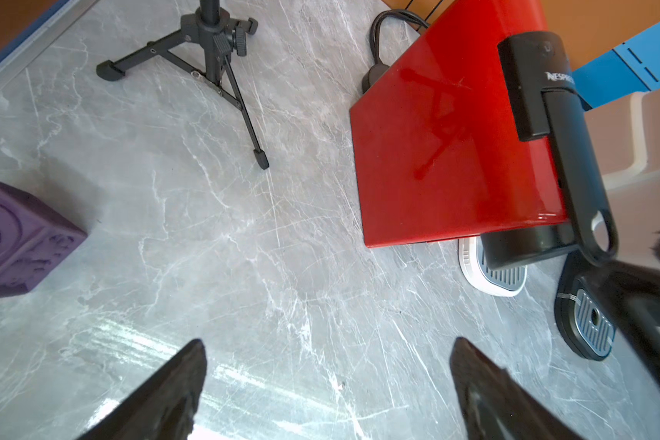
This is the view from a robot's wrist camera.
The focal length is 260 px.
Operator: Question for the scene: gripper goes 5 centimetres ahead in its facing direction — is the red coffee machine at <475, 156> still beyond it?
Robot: Yes
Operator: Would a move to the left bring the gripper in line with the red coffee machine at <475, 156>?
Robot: No
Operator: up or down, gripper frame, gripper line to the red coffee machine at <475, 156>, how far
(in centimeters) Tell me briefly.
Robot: Around 3.2 centimetres up, I think.
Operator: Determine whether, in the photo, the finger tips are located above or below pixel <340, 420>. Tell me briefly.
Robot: The finger tips appear above pixel <340, 420> in the photo.
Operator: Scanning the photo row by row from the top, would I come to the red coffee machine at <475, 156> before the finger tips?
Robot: Yes.
